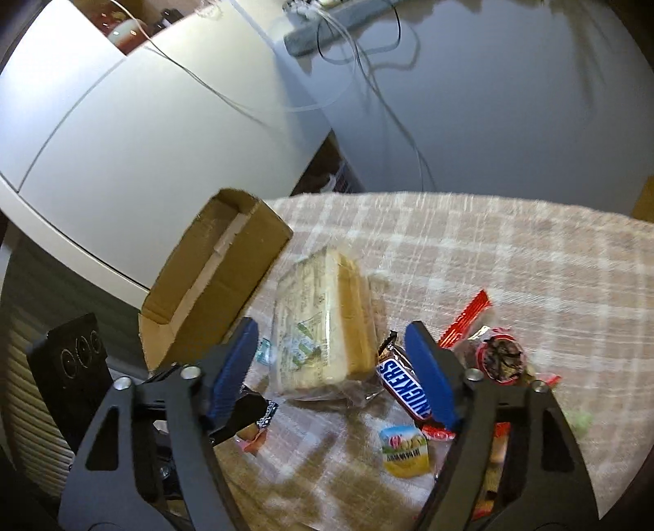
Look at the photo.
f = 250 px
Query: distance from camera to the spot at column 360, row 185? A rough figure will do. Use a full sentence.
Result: The spot at column 360, row 185 sits 0.88 meters from the camera.
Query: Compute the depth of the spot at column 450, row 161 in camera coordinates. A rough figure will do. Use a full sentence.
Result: The scene depth at the spot at column 450, row 161 is 0.60 meters.
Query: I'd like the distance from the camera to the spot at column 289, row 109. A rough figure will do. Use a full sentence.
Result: The spot at column 289, row 109 has a depth from the camera of 0.56 meters.
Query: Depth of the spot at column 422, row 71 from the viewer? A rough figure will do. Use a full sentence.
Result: In camera coordinates, the spot at column 422, row 71 has a depth of 0.41 meters.
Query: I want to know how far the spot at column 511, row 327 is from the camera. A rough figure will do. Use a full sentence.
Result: The spot at column 511, row 327 lies at roughly 0.13 meters from the camera.
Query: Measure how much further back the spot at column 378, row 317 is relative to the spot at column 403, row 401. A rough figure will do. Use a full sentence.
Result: Along the optical axis, the spot at column 378, row 317 is offset behind the spot at column 403, row 401 by 0.06 meters.
